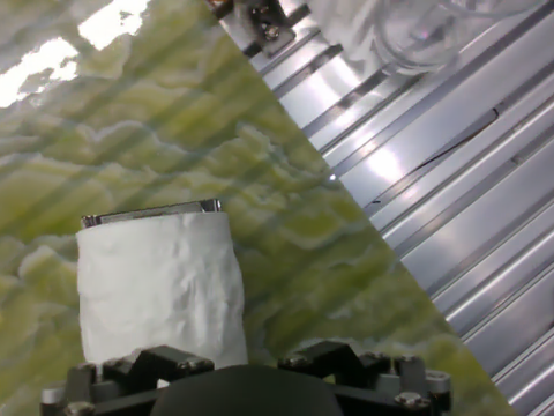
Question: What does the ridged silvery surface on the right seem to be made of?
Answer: It seems to be made of shiny metal, possibly aluminium.

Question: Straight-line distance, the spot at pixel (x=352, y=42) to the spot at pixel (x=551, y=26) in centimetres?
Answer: 16.5

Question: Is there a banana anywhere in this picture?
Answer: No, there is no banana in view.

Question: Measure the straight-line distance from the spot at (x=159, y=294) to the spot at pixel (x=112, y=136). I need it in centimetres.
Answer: 16.9

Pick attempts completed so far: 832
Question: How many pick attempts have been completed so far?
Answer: 832 pick attempts

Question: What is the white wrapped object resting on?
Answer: It is resting on a glossy green sheet with a wavy, marble-like pattern.

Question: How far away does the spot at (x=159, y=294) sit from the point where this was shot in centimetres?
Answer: 28.4

